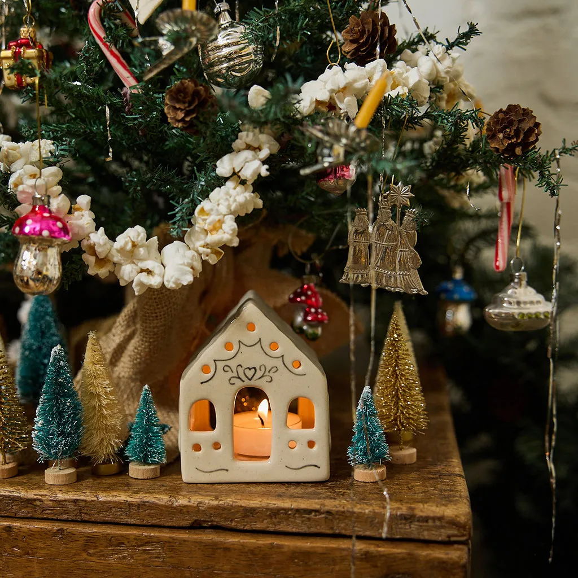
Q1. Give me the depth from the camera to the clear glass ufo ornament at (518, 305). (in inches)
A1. approx. 23.8in

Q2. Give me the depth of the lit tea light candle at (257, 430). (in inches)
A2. approx. 22.5in

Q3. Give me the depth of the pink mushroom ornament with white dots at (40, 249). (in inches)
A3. approx. 19.7in

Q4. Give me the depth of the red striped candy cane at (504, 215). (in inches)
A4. approx. 23.9in

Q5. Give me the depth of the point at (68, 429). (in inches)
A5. approx. 21.7in

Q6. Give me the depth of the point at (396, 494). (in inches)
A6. approx. 21.0in

